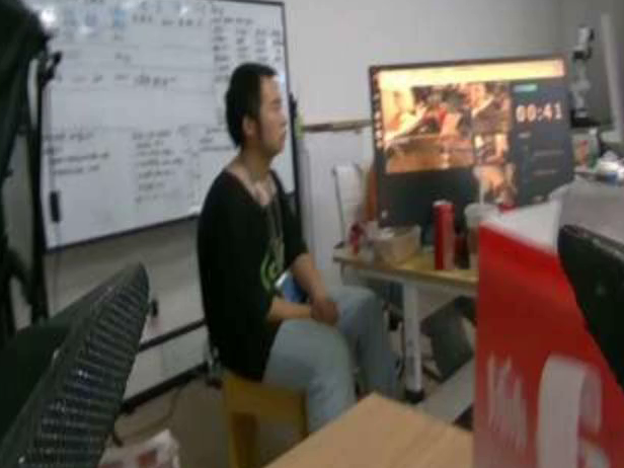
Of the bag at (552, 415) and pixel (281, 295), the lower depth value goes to the bag at (552, 415).
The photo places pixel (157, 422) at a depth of 2.52 meters.
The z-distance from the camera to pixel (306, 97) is 3.19 meters.
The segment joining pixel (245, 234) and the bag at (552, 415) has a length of 1.52 meters.
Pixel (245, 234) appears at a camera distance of 1.76 meters.
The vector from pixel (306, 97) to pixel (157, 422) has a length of 1.72 meters.
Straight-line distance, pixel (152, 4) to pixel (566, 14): 5.31 meters.
